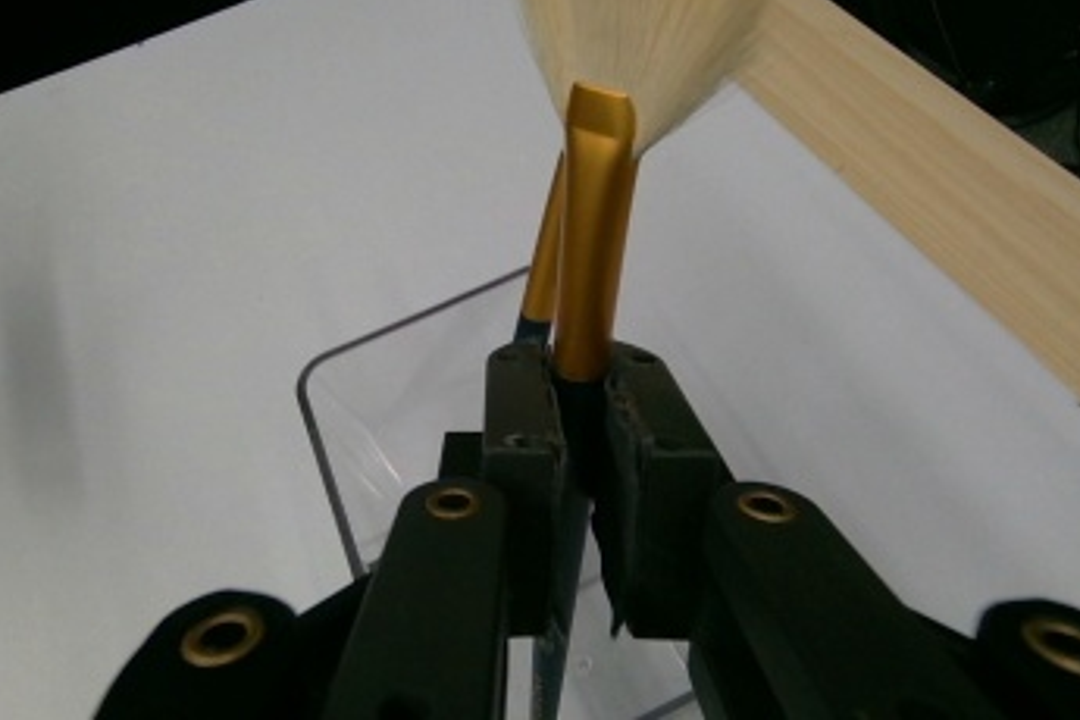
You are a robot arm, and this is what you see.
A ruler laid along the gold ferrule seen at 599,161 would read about 3.8 centimeters.
